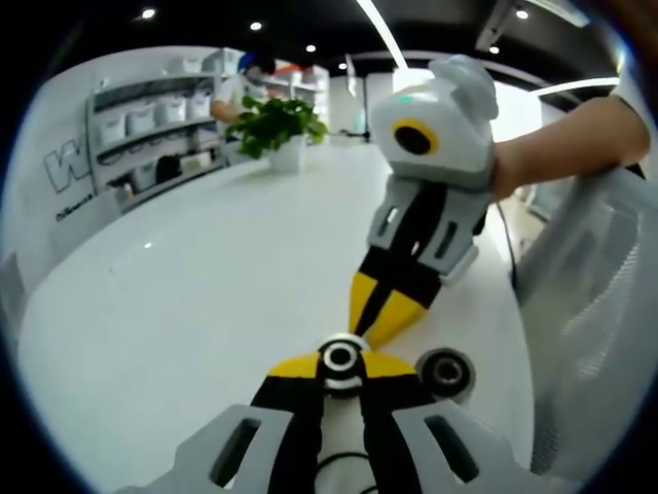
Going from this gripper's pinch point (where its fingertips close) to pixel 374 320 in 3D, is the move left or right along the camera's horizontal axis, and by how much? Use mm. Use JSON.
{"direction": "right", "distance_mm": 23}

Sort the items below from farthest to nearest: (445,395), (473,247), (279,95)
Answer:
1. (279,95)
2. (473,247)
3. (445,395)

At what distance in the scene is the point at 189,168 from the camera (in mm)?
1811

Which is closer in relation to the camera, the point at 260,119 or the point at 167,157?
the point at 260,119

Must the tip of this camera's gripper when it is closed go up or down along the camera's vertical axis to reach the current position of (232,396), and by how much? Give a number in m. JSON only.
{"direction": "down", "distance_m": 0.038}

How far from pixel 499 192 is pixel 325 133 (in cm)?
70.6

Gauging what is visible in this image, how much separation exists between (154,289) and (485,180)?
1.151ft

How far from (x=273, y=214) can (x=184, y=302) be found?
0.230 meters

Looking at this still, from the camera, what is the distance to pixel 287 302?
0.631 feet

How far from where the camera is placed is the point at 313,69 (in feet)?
10.122

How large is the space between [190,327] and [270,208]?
0.291m

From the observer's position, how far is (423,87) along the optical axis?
9.2cm

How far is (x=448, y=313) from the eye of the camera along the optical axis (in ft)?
0.547

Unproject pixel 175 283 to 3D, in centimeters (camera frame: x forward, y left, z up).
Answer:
(21.6, 20.0, -3.8)

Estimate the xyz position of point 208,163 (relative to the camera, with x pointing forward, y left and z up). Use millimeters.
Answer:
(2056, 1475, 1033)

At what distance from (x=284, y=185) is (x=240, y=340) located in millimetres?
475

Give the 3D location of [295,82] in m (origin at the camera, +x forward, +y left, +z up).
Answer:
(2.642, 0.639, 2.679)

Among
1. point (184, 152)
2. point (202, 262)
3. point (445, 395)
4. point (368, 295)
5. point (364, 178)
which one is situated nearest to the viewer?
point (445, 395)

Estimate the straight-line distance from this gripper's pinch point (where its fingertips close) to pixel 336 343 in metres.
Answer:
0.011

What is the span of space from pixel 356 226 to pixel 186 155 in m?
2.755

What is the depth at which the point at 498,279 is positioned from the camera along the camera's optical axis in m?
0.195

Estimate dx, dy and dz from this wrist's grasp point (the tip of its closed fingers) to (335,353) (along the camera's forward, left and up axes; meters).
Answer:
(0.004, 0.004, -0.001)

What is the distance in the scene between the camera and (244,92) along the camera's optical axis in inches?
39.68

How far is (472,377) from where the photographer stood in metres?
0.097

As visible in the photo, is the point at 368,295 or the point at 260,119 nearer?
the point at 368,295

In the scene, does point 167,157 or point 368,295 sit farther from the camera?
point 167,157

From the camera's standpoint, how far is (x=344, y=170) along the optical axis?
0.694 meters
